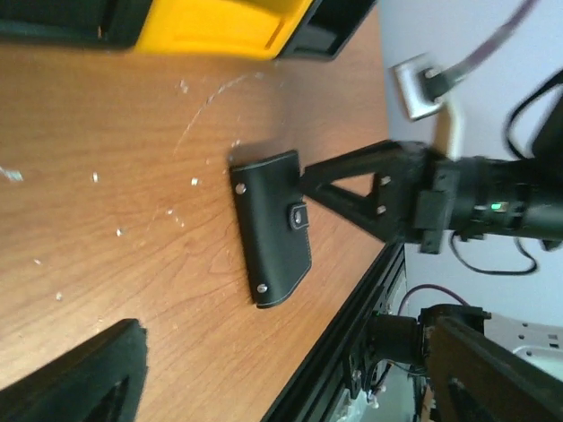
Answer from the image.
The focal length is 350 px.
**Question:** Would you say point 255,212 or point 124,369 is farther from the camera?
**Answer:** point 255,212

**Question:** How far does the camera sit from point 225,355? Report lengths in m.
**Answer:** approx. 0.232 m

**Question:** So is point 270,286 further from the camera than 0.37 m, would you say? Reply YES or NO.
**Answer:** NO

**Question:** the depth at point 12,382? Report lengths in m.
**Answer:** approx. 0.125 m

**Question:** What's the distance to point 436,105 from the camera position? Report lengths in m.
**Answer:** approx. 0.231 m

**Question:** distance from camera to point 99,21? Report lengths in m.
**Answer:** approx. 0.125 m

